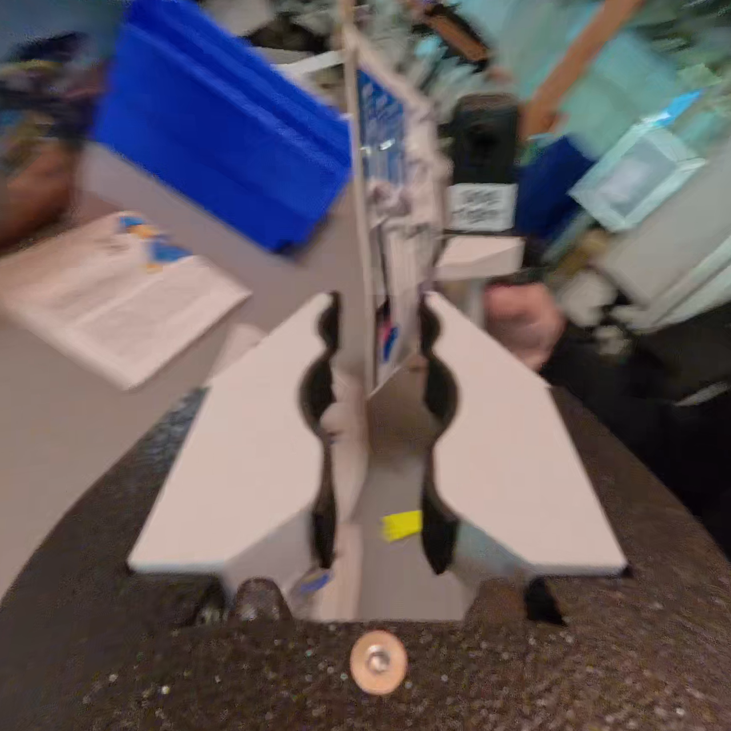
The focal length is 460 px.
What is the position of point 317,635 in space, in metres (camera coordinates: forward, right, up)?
(0.054, -0.005, -0.030)

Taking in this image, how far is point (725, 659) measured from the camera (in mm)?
54

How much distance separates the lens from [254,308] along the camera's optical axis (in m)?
0.369

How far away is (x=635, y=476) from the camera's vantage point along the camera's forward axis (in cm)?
7.6

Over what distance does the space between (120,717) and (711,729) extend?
59 mm

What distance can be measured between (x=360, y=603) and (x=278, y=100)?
0.533 meters

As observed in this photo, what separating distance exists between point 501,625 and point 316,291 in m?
0.401

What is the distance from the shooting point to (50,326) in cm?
25.4

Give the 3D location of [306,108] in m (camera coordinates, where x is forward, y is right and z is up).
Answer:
(0.535, -0.068, 0.305)

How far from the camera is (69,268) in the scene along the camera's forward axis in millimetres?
284

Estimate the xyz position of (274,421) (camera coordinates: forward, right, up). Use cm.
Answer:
(8.8, -1.7, -1.0)

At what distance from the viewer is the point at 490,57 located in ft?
7.805

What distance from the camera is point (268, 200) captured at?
1.321 feet

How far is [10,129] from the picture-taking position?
213 mm

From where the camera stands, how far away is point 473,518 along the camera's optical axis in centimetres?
7.0
